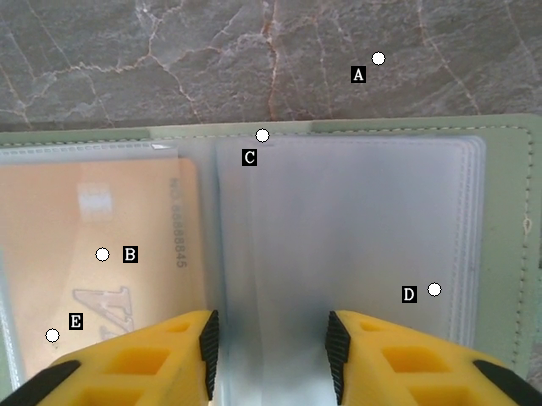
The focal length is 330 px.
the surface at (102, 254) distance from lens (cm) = 9.1
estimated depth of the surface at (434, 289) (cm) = 9.0
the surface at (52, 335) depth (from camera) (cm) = 9.5
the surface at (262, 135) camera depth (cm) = 8.8
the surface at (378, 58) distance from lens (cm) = 8.5
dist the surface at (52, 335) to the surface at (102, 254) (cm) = 3.0
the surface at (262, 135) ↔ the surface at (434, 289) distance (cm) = 6.3
